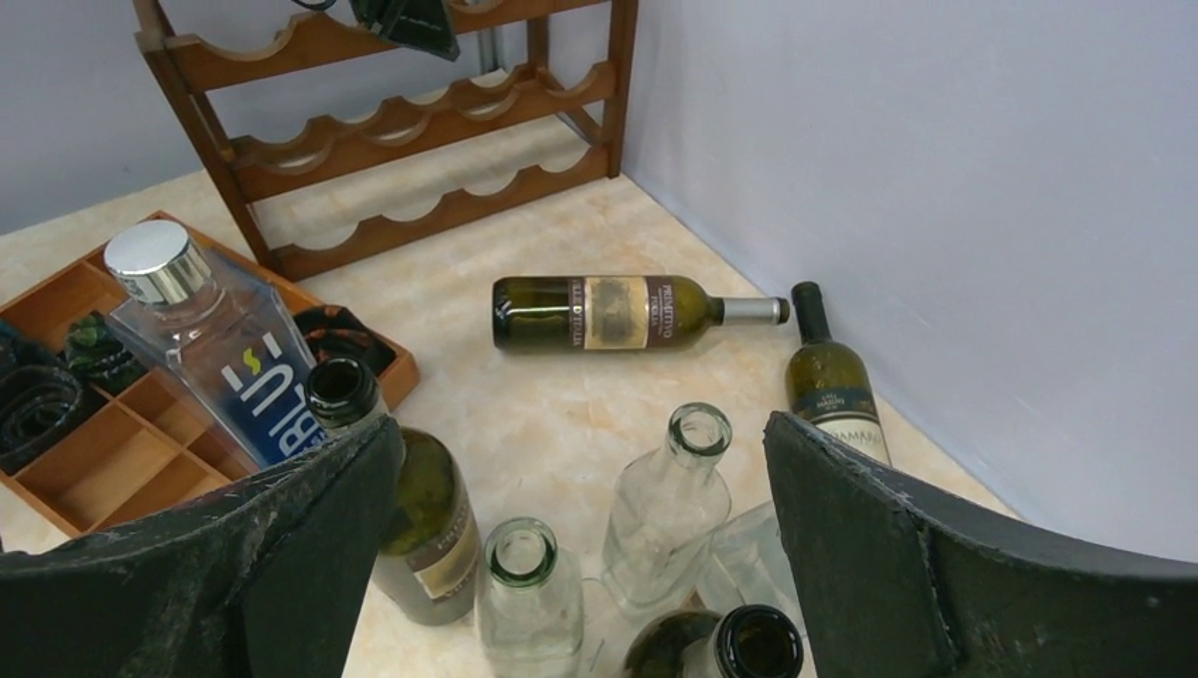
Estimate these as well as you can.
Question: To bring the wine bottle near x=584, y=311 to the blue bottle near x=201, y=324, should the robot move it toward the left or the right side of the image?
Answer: left

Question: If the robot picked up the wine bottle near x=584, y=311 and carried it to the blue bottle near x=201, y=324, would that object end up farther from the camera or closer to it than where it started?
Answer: closer

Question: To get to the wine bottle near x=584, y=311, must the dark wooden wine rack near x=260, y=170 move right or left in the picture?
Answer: right

